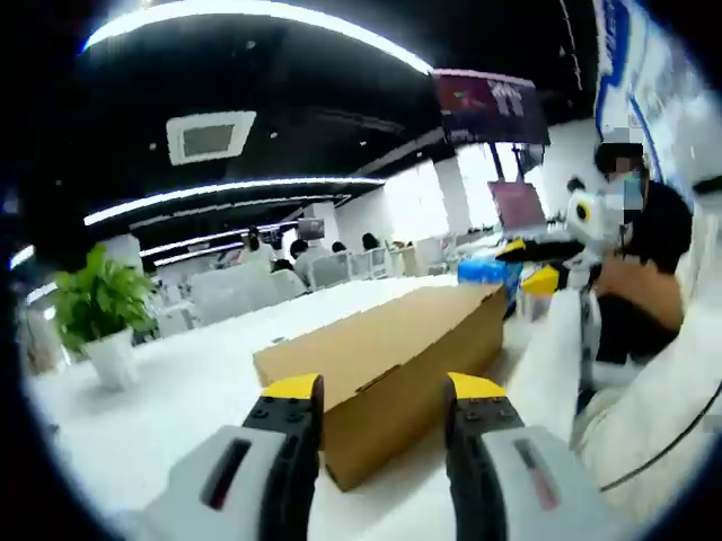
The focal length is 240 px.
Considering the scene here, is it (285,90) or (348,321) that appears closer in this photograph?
(348,321)

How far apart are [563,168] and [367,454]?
16.091ft

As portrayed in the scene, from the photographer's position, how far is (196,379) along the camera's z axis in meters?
0.35

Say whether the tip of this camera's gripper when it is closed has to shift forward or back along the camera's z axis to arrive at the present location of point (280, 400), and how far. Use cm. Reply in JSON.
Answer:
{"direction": "back", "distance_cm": 4.5}

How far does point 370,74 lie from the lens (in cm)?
197.0

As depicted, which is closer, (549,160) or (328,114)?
(328,114)

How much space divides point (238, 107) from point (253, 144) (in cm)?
94.2

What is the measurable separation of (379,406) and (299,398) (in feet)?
0.29

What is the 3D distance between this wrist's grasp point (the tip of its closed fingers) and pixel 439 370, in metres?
0.10

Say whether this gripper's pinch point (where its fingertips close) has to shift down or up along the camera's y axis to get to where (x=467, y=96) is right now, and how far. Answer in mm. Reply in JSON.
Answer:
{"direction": "up", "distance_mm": 802}

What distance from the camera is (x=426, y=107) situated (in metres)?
2.95

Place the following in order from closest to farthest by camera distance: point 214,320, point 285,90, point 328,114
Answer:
point 214,320, point 285,90, point 328,114

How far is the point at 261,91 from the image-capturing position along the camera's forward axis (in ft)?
5.50

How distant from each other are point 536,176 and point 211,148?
16.728ft

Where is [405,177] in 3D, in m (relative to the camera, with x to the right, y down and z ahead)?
(0.679, -2.391, 5.538)

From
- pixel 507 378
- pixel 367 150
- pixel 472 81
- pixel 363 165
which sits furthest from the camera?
pixel 363 165

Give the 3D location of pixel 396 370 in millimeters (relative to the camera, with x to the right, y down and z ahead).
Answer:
(13, 71, 163)

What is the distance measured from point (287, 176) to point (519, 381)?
4812mm

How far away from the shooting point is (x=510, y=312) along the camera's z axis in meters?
0.41

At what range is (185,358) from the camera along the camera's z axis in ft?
1.53

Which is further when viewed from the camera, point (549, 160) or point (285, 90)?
point (549, 160)

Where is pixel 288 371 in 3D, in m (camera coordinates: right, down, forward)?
(-0.079, 0.085, 0.185)

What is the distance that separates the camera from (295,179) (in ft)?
13.48

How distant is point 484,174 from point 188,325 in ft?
19.09

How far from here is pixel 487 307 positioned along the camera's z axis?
267 mm

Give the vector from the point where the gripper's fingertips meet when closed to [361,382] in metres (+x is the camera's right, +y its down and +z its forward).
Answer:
(-0.009, 0.025, 0.028)

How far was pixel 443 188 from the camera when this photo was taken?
16.275ft
